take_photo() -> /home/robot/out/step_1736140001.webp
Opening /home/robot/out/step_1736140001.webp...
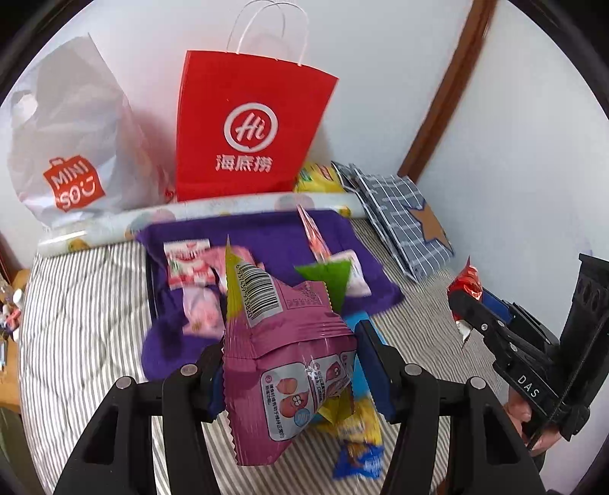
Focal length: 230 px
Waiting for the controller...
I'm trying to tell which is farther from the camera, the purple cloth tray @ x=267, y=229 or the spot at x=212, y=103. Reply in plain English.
the purple cloth tray @ x=267, y=229
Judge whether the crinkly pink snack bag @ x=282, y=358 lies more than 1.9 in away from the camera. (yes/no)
Yes
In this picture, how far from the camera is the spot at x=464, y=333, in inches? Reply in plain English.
About 5.8 in from the camera.
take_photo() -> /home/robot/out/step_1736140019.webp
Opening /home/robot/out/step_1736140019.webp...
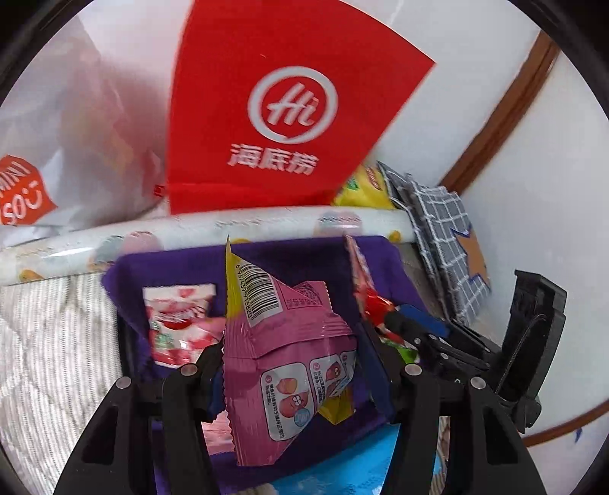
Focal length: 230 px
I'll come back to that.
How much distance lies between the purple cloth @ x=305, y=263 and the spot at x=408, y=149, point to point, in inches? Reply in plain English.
Straight line: 15.2 in.
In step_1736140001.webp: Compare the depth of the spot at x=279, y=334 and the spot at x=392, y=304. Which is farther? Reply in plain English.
The spot at x=392, y=304 is further away.
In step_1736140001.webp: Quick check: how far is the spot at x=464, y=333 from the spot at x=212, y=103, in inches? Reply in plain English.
They're about 15.3 in apart.
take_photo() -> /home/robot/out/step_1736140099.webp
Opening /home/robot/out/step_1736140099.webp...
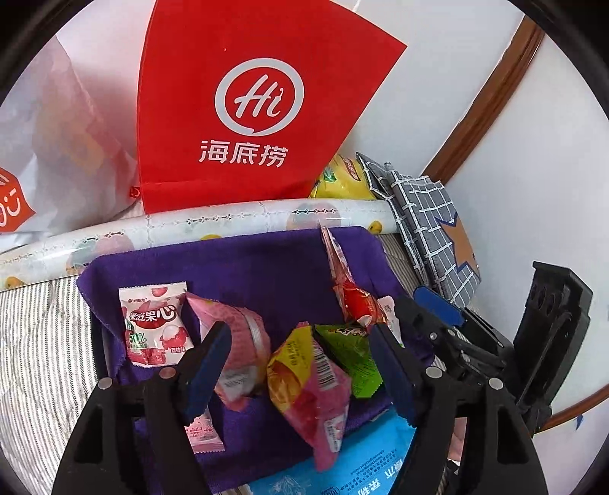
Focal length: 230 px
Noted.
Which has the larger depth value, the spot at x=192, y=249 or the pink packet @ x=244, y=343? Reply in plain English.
The spot at x=192, y=249 is deeper.
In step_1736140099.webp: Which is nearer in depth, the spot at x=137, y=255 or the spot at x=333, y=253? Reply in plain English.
I'd say the spot at x=137, y=255.
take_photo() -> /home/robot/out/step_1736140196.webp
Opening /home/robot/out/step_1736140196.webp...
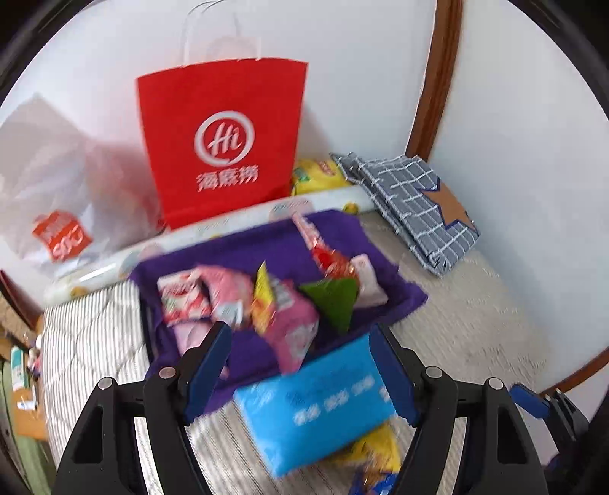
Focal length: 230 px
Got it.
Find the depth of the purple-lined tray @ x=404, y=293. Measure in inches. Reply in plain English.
Roughly 11.4 in from the viewpoint.
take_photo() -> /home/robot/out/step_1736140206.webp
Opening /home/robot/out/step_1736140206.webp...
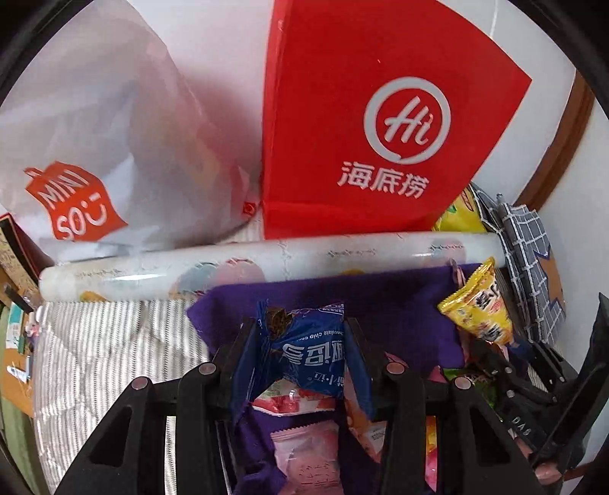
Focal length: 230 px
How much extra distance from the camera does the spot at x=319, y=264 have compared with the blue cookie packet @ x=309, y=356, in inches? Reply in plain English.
About 3.5 in.
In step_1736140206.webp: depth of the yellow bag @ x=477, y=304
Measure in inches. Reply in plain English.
It's roughly 6.6 in from the lens.
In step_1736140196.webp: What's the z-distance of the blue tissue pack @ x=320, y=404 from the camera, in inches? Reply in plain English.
Roughly 6.7 in from the viewpoint.
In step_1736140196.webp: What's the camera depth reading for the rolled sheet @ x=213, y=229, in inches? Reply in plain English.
Its depth is about 12.6 in.
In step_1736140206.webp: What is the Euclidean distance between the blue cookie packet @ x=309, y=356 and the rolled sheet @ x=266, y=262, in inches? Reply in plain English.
Approximately 3.7 in.
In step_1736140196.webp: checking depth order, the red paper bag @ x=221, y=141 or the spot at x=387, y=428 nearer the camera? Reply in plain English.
The spot at x=387, y=428 is the nearer one.
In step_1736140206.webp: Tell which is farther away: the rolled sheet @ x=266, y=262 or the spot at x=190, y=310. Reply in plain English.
Farther: the rolled sheet @ x=266, y=262
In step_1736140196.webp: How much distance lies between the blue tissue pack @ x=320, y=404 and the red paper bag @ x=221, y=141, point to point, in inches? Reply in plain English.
Looks like 13.1 in.
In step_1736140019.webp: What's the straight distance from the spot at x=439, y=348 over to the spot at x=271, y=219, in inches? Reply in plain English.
Around 7.8 in, point to point.
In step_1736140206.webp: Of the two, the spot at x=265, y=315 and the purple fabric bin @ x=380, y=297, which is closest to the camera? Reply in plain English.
It looks like the spot at x=265, y=315 is nearer.
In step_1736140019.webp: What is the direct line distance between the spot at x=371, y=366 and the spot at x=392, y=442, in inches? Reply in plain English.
My estimate is 5.1 in.
